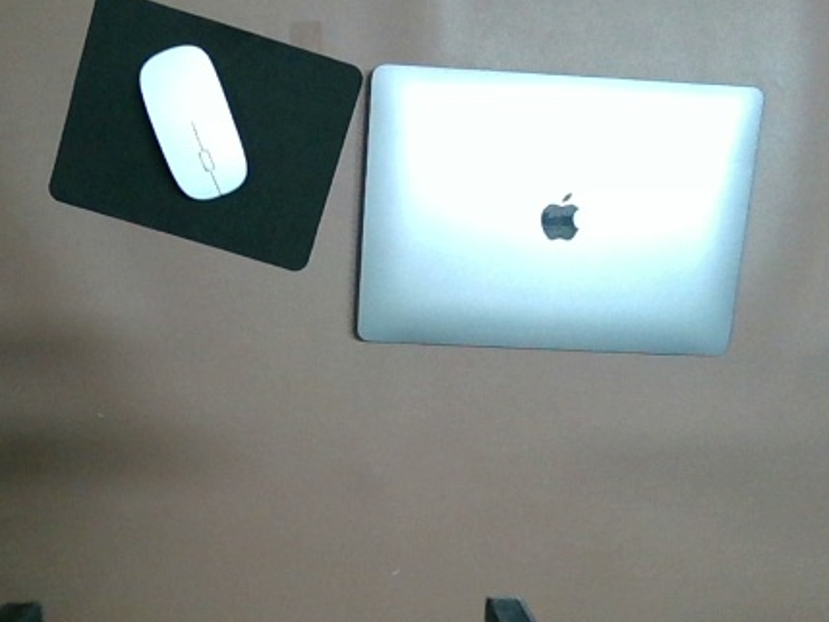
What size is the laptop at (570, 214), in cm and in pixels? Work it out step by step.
True size ≈ 30.5 cm
Endpoints: (363, 201), (745, 226)
Size in pixels = √((745 − 363)² + (226 − 201)²) = 383 px
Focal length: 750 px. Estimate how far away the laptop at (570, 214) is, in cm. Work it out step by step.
Depth = focal length × true size ÷ size in pixels = 750 × 30.5 ÷ 383 = 59.7 cm
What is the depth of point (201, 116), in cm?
55.0
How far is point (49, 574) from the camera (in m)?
0.636
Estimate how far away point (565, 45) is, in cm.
56.8
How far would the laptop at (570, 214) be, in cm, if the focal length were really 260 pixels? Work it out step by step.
Depth = focal length × true size ÷ size in pixels = 260 × 30.5 ÷ 383 = 20.7 cm
